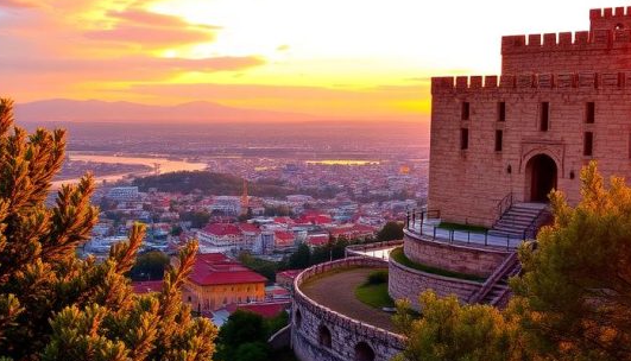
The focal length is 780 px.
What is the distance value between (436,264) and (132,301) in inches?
758

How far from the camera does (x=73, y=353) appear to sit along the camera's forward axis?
8009 mm

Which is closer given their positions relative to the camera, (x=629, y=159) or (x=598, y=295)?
(x=598, y=295)

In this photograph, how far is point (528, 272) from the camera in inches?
453

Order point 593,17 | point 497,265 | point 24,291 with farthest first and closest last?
point 593,17, point 497,265, point 24,291

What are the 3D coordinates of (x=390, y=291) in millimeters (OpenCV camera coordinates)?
(2898, 4323, 30296)

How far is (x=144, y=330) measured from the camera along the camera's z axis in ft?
28.9

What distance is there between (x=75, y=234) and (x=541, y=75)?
22.0 metres

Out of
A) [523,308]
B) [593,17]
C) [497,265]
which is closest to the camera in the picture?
[523,308]

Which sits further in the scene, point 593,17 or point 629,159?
point 593,17

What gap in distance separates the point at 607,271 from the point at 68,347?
679 cm

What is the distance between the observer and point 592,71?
28114mm

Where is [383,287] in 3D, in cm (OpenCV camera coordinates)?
(283, 452, 3270)

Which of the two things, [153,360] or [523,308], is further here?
[523,308]

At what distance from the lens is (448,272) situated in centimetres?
2736

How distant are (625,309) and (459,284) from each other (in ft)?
50.8

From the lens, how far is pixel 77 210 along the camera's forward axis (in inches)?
396

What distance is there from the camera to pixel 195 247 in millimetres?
10281

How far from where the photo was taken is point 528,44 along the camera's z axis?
30.5 m

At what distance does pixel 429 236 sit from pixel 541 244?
17297mm

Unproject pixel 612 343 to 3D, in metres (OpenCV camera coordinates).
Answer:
(3.86, 2.13, 10.21)

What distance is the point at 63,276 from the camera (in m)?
9.98

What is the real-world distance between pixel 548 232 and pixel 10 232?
23.9ft
